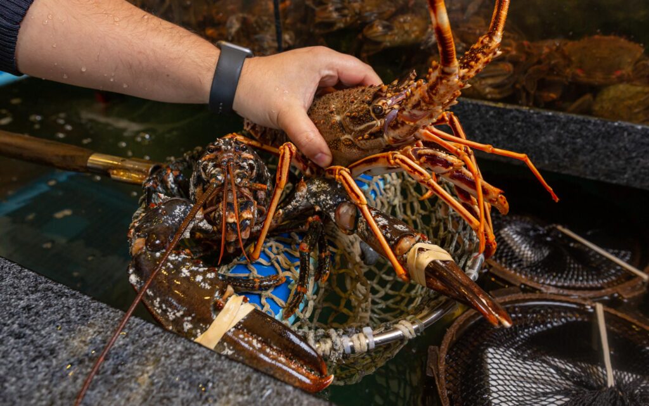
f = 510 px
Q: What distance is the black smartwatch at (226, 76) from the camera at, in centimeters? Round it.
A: 50
